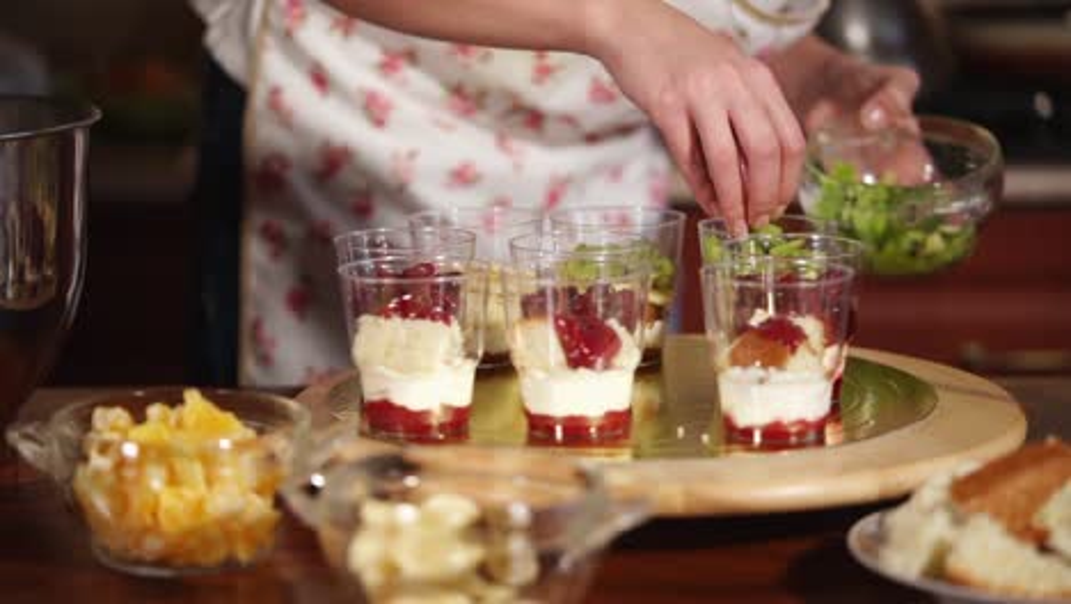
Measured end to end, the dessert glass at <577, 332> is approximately 0.10 m.
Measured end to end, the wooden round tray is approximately 0.35 m.
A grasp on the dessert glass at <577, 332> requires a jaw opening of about 0.06 m.
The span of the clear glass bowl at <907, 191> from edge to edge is 0.12 m.
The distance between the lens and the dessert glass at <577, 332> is 1.59 m.
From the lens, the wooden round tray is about 1.50 m away.
